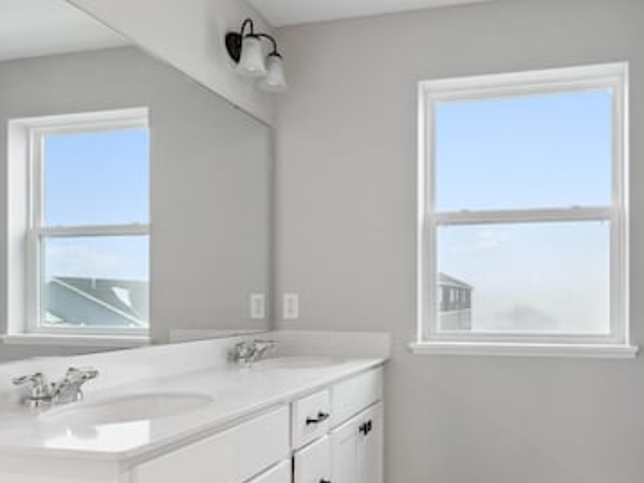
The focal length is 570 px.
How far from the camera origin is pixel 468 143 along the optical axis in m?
2.56

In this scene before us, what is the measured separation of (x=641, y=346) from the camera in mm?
2113

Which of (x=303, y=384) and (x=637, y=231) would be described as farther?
(x=637, y=231)

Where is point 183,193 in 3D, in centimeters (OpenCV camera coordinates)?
(-49, -16, 218)

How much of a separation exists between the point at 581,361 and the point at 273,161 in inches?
65.5

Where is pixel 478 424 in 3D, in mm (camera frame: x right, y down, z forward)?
(678, 791, 2322)

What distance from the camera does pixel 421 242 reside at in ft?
8.34

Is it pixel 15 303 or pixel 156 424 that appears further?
pixel 15 303

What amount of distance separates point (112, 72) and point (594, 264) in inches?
75.8

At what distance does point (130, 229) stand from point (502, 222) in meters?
1.50

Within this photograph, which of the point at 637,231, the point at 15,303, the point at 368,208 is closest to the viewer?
the point at 15,303

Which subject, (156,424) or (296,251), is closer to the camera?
(156,424)

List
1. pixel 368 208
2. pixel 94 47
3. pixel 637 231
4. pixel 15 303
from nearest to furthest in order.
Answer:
pixel 15 303 → pixel 94 47 → pixel 637 231 → pixel 368 208

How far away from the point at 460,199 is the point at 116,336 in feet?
5.01

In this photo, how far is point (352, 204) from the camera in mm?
2625

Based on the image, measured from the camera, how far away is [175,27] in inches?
85.5

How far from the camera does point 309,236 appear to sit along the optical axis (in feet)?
8.82

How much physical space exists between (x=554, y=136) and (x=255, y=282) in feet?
4.81

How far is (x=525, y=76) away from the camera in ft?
8.00

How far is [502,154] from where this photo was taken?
2494 mm

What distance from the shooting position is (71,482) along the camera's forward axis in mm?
1048

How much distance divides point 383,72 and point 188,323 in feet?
4.60

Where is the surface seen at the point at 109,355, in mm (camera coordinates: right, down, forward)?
(-624, 348, 1768)
